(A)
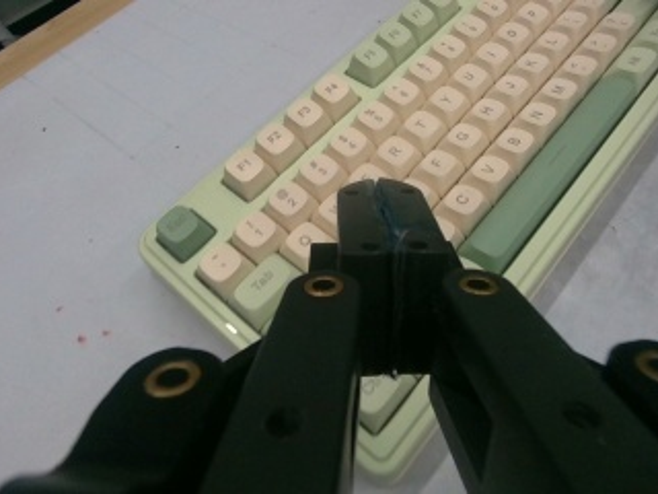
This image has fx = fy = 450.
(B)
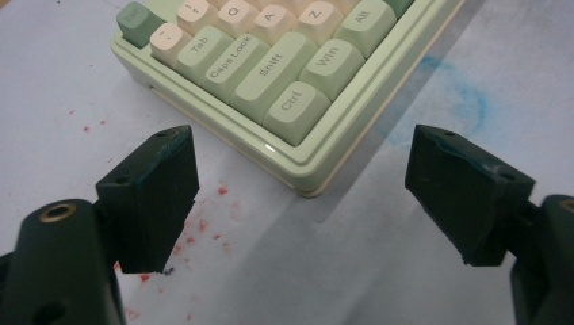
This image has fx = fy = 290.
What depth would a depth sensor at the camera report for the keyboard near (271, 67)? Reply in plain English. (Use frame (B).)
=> In camera coordinates, the keyboard near (271, 67) has a depth of 0.118 metres.
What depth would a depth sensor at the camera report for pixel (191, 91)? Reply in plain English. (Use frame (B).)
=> From the lens, pixel (191, 91) is about 0.132 metres away.
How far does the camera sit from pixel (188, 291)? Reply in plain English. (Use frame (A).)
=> Pixel (188, 291) appears at a camera distance of 0.182 metres.
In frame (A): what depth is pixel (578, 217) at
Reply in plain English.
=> Pixel (578, 217) lies at roughly 0.172 metres from the camera.
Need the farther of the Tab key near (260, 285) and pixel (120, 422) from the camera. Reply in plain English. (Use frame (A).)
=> Of the pair the Tab key near (260, 285) and pixel (120, 422), the one farther out is the Tab key near (260, 285).
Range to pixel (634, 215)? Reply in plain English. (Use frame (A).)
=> Pixel (634, 215) lies at roughly 0.188 metres from the camera.
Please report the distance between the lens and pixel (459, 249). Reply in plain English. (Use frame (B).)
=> Pixel (459, 249) is at a depth of 0.080 metres.
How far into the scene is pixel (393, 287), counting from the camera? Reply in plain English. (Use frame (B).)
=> From the lens, pixel (393, 287) is about 0.102 metres away.
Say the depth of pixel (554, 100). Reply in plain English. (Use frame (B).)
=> Looking through the camera, pixel (554, 100) is about 0.112 metres away.
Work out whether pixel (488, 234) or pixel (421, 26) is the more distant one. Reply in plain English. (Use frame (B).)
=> Comparing how far pixel (488, 234) and pixel (421, 26) are from the camera, the farther is pixel (421, 26).
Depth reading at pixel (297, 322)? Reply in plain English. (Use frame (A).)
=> The distance from the camera to pixel (297, 322) is 0.070 metres.
